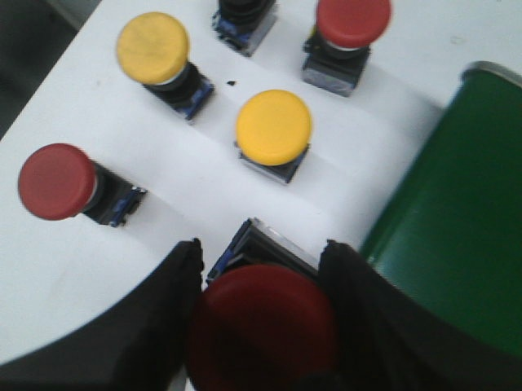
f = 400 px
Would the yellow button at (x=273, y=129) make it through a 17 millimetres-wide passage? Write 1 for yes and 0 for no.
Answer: 0
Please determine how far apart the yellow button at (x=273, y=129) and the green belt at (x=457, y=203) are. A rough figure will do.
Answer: 104 millimetres
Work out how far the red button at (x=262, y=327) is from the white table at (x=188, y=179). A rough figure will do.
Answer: 187 millimetres
